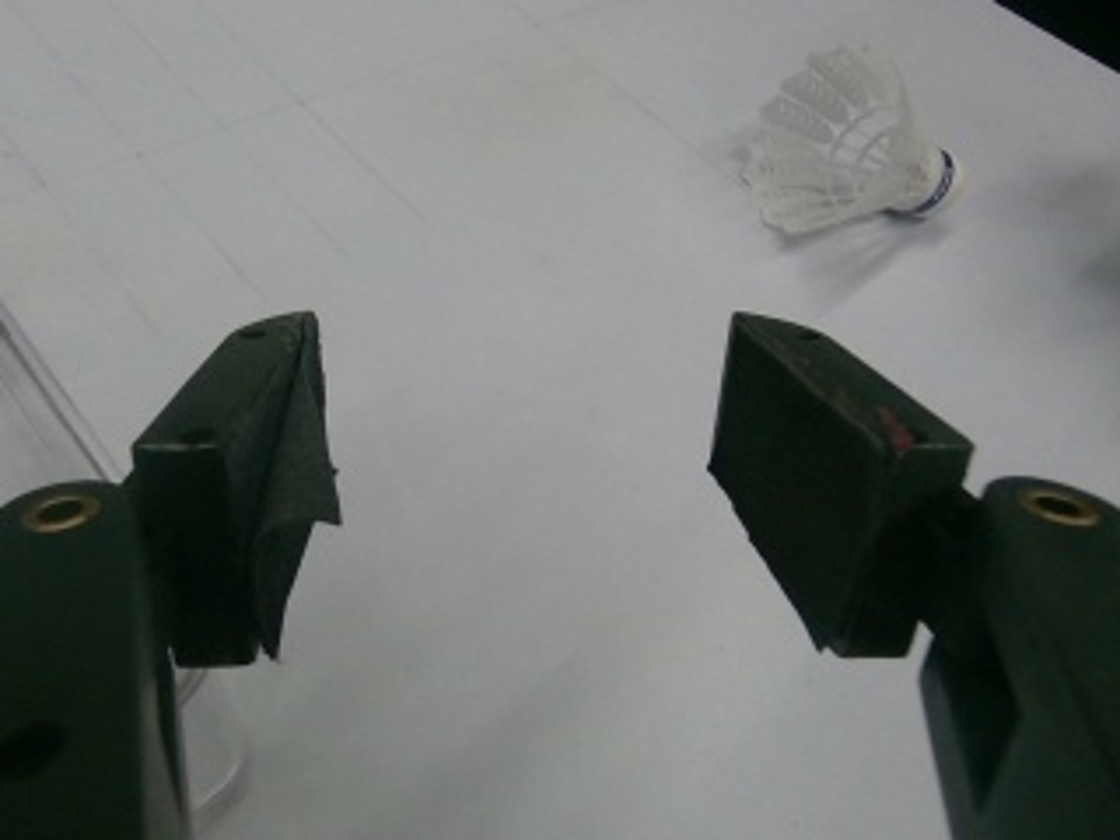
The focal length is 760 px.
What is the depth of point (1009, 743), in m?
0.06
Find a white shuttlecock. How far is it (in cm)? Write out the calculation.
Pixel: (845, 162)
Edge pixels: (835, 50), (857, 213)
Apparent size = sqrt((857 - 835)^2 + (213 - 50)^2) = 164 px
True size: about 5.9 cm
Depth = focal length * true size / apparent size = 760 * 5.9 / 164 = 27.3 cm
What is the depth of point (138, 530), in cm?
7.3
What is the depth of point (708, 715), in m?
0.17
